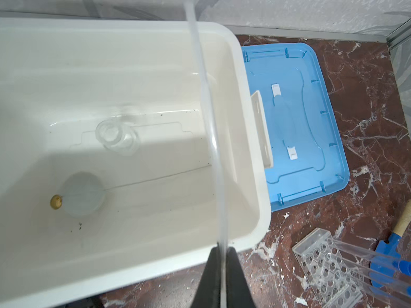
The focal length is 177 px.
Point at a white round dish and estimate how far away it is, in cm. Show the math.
Pixel: (82, 194)
Edges: (70, 176), (92, 212)
Size in the image = √((92 − 70)² + (212 − 176)²) = 42 px
True size ≈ 6.3 cm
Distance = focal length × true size / size in the image = 177 × 6.3 / 42 = 26.5 cm
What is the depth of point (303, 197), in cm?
38.4
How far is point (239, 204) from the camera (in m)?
0.229
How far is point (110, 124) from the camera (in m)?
0.252
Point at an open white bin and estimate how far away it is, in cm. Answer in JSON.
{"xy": [244, 142], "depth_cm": 20.4}
